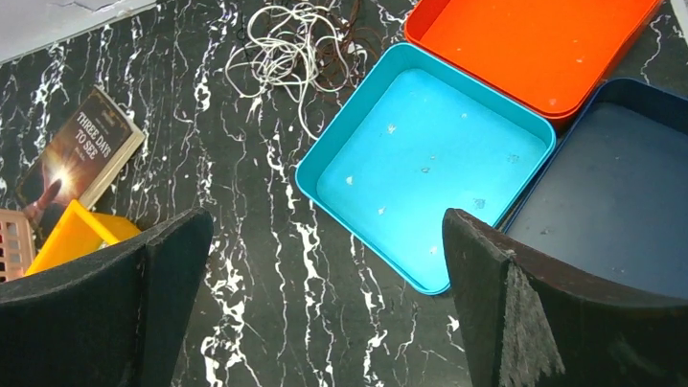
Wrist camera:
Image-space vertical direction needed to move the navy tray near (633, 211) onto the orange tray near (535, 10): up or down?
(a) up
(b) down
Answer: (a) up
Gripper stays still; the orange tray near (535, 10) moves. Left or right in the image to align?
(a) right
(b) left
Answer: (b) left
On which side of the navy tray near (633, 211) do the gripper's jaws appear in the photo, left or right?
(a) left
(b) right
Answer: (a) left
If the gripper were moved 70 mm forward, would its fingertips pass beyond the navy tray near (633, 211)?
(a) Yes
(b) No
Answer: (b) No
